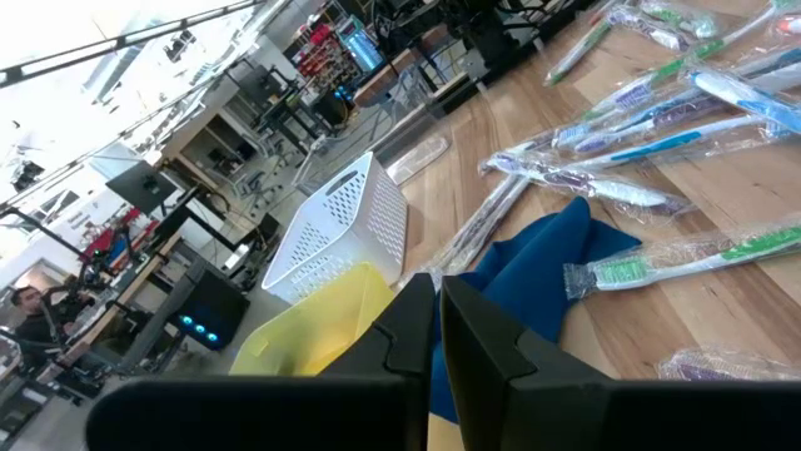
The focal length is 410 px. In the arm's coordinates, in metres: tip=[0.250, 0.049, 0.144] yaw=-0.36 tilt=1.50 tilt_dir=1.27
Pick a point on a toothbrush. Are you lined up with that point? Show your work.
Toothbrush: at (714, 82)
Where the gripper would land if lowered straight down: below the image
Gap right in the image ~ 0.189 m
Gap up in the image ~ 0.222 m
Image right, in the arm's axes = (cos(yaw), sin(yaw)) = (cos(-0.36), sin(-0.36)) = (0.936, -0.352)
Image up, in the arm's axes = (-sin(yaw), cos(yaw)) = (0.352, 0.936)
Move = gap right * image right + gap up * image up = 0.189 * (0.936, -0.352) + 0.222 * (0.352, 0.936) = (0.255, 0.141) m
Target = tip + move = (0.250, 0.049) + (0.255, 0.141) = (0.505, 0.190) m
Length of the move = sqrt(0.255**2 + 0.141**2) = 0.291 m
Lined up (within 0.02 m)? 0.291 >= 0.02, so no
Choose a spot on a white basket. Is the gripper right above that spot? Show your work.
White basket: at (346, 232)
Where the gripper would land if lowered straight down: below the image
Gap right in the image ~ -0.128 m
Gap up in the image ~ 0.281 m
Image right, in the arm's axes = (cos(yaw), sin(yaw)) = (cos(-0.36), sin(-0.36)) = (0.936, -0.352)
Image up, in the arm's axes = (-sin(yaw), cos(yaw)) = (0.352, 0.936)
Move = gap right * image right + gap up * image up = -0.128 * (0.936, -0.352) + 0.281 * (0.352, 0.936) = (-0.021, 0.308) m
Target = tip + move = (0.250, 0.049) + (-0.021, 0.308) = (0.229, 0.357) m
Length of the move = sqrt((-0.021)**2 + 0.308**2) = 0.309 m
Lined up (within 0.02 m)? 0.309 >= 0.02, so no
